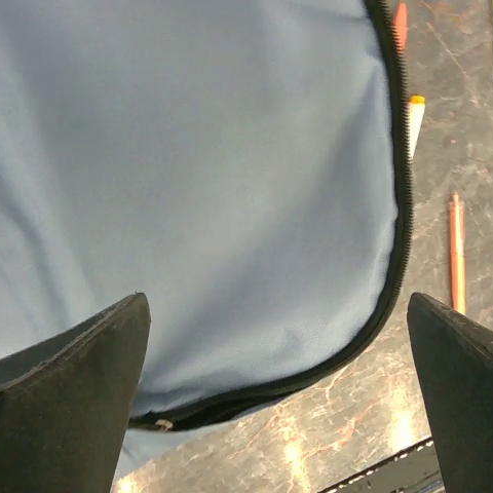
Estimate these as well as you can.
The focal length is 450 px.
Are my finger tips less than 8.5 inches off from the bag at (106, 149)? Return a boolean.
true

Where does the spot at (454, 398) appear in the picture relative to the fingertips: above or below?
below

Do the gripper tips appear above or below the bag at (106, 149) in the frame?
below

